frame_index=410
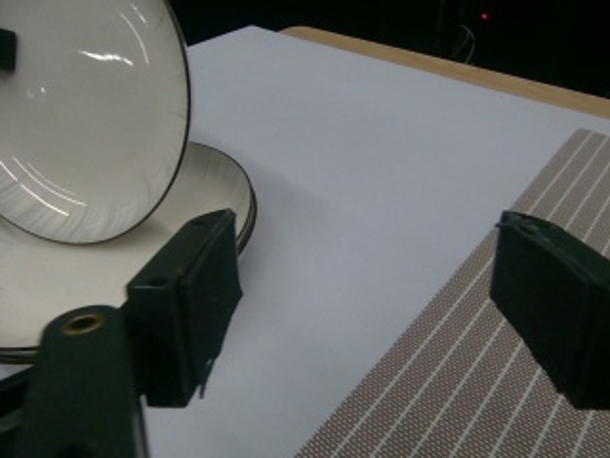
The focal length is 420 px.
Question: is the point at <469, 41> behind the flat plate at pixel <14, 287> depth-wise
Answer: Yes.

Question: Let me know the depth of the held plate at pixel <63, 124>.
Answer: Around 26.9 cm.

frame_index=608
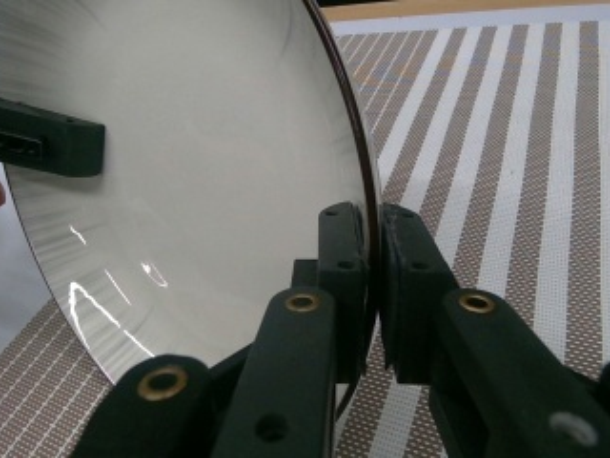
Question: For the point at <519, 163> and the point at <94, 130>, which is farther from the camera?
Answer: The point at <519, 163>.

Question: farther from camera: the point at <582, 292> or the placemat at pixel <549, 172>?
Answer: The placemat at pixel <549, 172>.

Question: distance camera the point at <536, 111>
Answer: Around 23.0 cm.

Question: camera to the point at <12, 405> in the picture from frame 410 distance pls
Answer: Around 6.6 cm.

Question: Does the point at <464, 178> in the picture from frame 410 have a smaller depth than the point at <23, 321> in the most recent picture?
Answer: No.

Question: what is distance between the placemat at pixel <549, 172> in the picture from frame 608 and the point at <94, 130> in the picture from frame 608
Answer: Around 20.9 cm.

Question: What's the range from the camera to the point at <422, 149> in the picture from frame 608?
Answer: Around 23.5 cm.

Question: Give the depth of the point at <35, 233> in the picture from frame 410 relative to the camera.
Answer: Around 27.6 cm.

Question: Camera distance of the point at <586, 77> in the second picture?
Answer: Around 24.0 cm.

